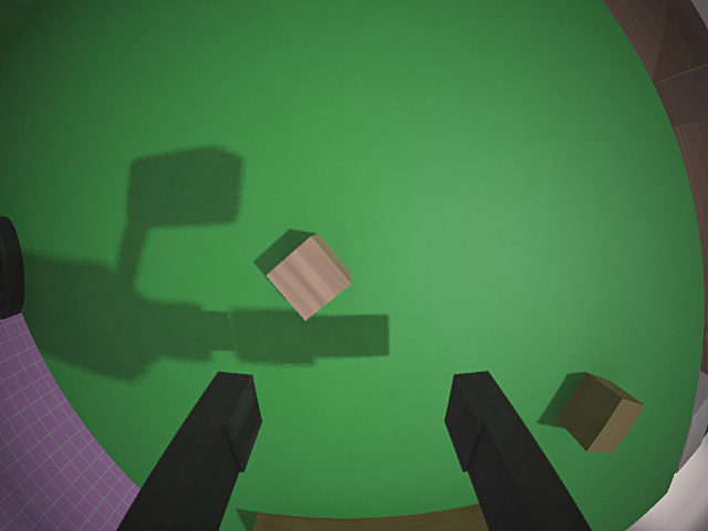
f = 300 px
Seen from the camera, which is farther off, the spot at pixel [198, 260] or the block near [311, 277]? Answer in a sentence.
Answer:
The spot at pixel [198, 260] is further.
Camera distance of the cube near [600, 414] (centimetres)? Tell me briefly.
Answer:
11.7 cm or so.
Check whether the distance from the camera to the spot at pixel [266, 146] is below 30 cm. Write 1 for yes and 0 for no.
Answer:
1
distance the block near [311, 277] and the spot at pixel [152, 343]
Give it in centimetres. Tell me briefly.
Answer:
roughly 11.3 cm
What distance separates the spot at pixel [582, 25] from the camera (centimetres)? Answer in a sentence.
Answer:
I'd estimate 10.9 cm.
What's the z-distance of the spot at pixel [87, 184] from the camera (centimetres)? Tell me briefly.
Answer:
12.7 cm from the camera.
I'd like the distance from the camera to the spot at pixel [601, 201]. Give it in centimetres. Tell me briefly.
Answer:
12.8 cm.
